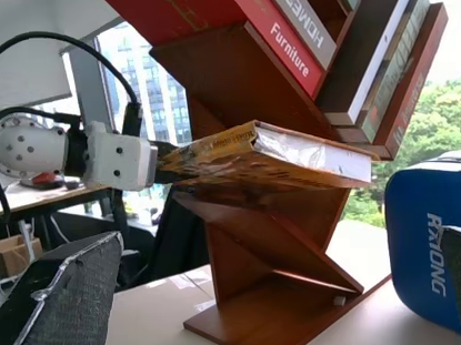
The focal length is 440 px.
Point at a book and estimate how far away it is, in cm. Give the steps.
Position in the image: (377, 19)
Opposite edges: (345, 37), (383, 54)
Size in pixels = sqrt((383 - 345)**2 + (54 - 37)**2) = 42 px
Actual size ~ 4.4 cm
Distance = focal length * actual size / size in pixels = 440 * 4.4 / 42 = 46.1 cm
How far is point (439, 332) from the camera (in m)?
0.431
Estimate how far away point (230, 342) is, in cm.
46.6
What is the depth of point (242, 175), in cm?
39.0
